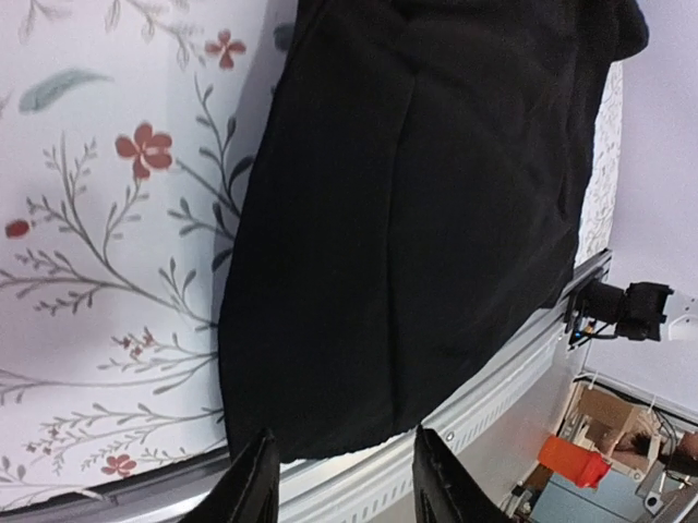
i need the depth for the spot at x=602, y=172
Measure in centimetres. 47.0 centimetres.
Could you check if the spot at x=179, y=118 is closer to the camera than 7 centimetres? Nope.
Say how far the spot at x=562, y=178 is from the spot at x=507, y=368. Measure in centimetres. 20.6 centimetres.
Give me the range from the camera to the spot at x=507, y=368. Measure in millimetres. 356 millimetres.
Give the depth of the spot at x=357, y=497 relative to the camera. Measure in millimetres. 236 millimetres.
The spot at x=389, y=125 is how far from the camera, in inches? 6.3 inches.
